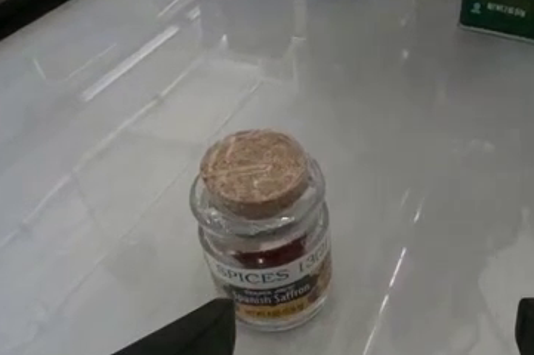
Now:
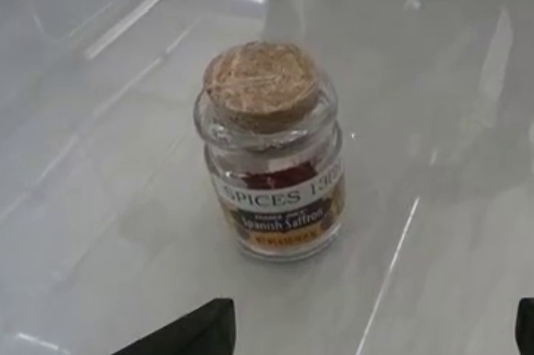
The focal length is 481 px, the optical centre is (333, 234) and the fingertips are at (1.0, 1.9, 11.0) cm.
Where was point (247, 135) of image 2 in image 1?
[239, 221]
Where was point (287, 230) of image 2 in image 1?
[276, 303]
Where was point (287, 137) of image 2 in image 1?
[277, 223]
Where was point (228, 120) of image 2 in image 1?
[222, 206]
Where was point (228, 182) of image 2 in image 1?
[221, 261]
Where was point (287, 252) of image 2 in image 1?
[275, 322]
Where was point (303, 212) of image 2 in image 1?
[291, 287]
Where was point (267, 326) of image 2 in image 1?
out of view
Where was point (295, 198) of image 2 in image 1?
[283, 276]
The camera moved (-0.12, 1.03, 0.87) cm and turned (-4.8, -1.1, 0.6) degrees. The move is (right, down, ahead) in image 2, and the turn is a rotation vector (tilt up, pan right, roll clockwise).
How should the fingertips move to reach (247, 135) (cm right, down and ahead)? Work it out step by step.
Same point in image 1: (239, 221)
Lens distortion: small
With the camera's turn undone = (239, 221) rotated by (4.8, 1.1, -0.6) degrees = (248, 182)
Disparity in y = 182 - 135 = 47 px
Pixels from centre = 182 - 234 = -52 px
Depth = (focal length * move down - pixels from centre * move ahead) / disparity = (481 * 1.03 - (-52) * 0.87) / 47 = (495.43 - (-45.24)) / 47 = 540.67 / 47 = 11.5 cm
Right of the camera = (x - centre x) * depth / focal length = (247 - 333) * 11.5 / 481 = -2.1 cm
Down from the camera = (y - centre y) * depth / focal length = (135 - 234) * 11.5 / 481 = -2.4 cm
Offset = (right, down, depth) - fingertips = (-2.1, -2.4, 11.5) - (1.0, 1.9, 11.0) = (-3.1, -4.3, 0.5) cm
Would closing now pinch that exact spot? no
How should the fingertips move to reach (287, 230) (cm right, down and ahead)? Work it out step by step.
Same point in image 1: (276, 303)
Lens distortion: small
With the camera's turn undone = (276, 303) rotated by (4.8, 1.1, -0.6) degrees = (286, 263)
Disparity in y = 263 - 230 = 33 px
Pixels from centre = 263 - 234 = 29 px
Depth = (focal length * move down - pixels from centre * move ahead) / disparity = (481 * 1.03 - 29 * 0.87) / 33 = (495.43 - 25.23) / 33 = 470.2 / 33 = 14.2 cm
Right of the camera = (x - centre x) * depth / focal length = (287 - 333) * 14.2 / 481 = -1.4 cm
Down from the camera = (y - centre y) * depth / focal length = (230 - 234) * 14.2 / 481 = -0.1 cm
Offset = (right, down, depth) - fingertips = (-1.4, -0.1, 14.2) - (1.0, 1.9, 11.0) = (-2.4, -2.0, 3.2) cm
Would closing now pinch that exact spot? no
